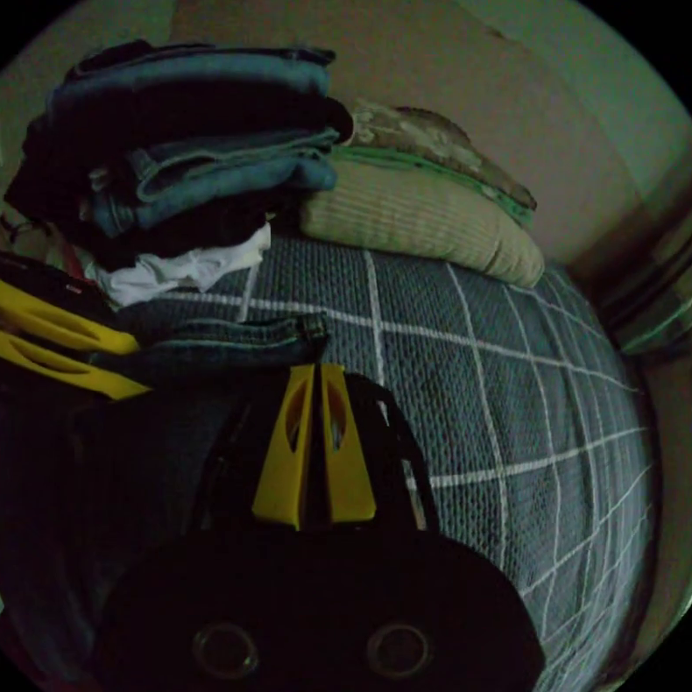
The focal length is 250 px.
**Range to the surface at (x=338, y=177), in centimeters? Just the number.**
55.1

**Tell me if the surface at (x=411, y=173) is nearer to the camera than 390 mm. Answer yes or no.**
no

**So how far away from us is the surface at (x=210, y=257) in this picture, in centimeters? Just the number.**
48.4

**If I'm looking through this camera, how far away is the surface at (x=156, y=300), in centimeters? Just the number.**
44.4

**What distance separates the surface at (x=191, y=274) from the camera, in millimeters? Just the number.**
468

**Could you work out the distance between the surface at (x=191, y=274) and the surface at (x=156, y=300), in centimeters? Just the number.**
9.9

